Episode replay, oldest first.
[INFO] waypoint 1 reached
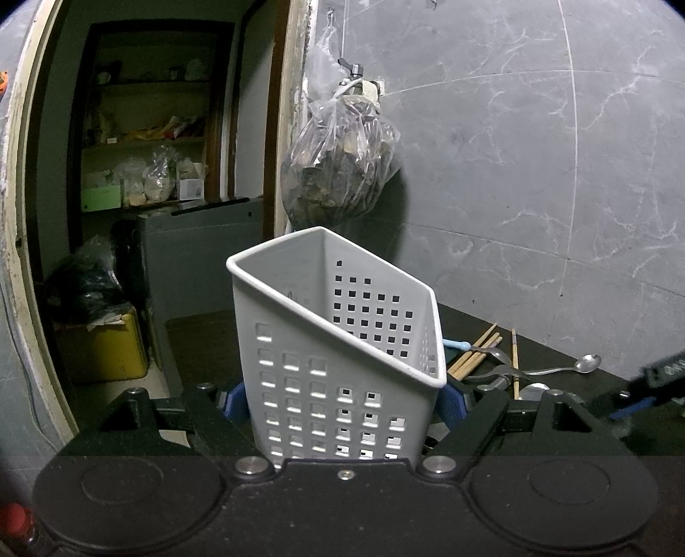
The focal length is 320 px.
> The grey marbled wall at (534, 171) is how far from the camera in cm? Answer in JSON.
{"estimate_cm": 41.5}
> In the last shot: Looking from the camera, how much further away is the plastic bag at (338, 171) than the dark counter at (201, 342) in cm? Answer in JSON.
{"estimate_cm": 11.2}
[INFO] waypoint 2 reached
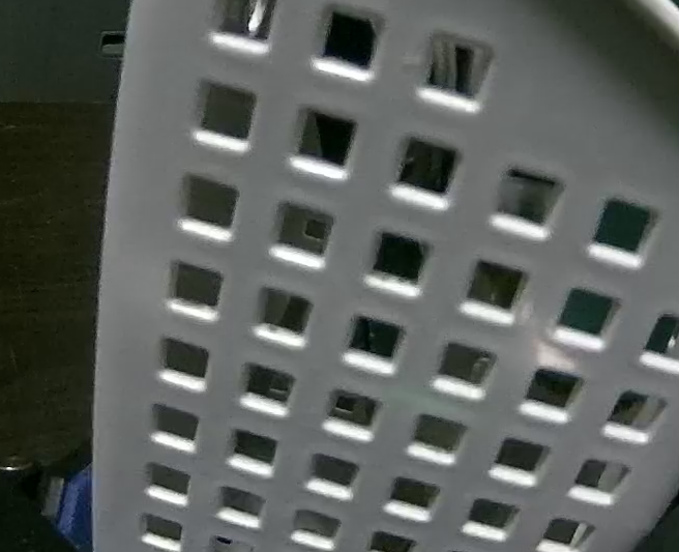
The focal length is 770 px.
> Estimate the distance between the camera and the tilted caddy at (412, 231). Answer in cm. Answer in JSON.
{"estimate_cm": 7.4}
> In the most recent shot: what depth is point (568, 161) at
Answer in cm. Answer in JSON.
{"estimate_cm": 6.8}
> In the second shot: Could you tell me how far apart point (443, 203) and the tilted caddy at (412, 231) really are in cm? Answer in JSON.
{"estimate_cm": 0.4}
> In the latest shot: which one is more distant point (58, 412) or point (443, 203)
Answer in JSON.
{"estimate": "point (58, 412)"}
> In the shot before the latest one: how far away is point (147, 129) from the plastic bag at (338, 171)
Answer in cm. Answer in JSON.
{"estimate_cm": 166.8}
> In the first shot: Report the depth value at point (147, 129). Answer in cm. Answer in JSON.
{"estimate_cm": 143.7}
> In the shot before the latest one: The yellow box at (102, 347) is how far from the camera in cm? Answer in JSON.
{"estimate_cm": 124.1}
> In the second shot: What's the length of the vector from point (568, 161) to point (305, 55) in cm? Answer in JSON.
{"estimate_cm": 2.6}
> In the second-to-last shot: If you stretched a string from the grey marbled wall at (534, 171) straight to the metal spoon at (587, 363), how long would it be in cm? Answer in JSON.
{"estimate_cm": 30.4}
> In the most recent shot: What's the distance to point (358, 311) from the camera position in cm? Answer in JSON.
{"estimate_cm": 7.9}
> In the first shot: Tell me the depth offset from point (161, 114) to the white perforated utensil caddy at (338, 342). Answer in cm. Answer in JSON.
{"estimate_cm": -134.4}
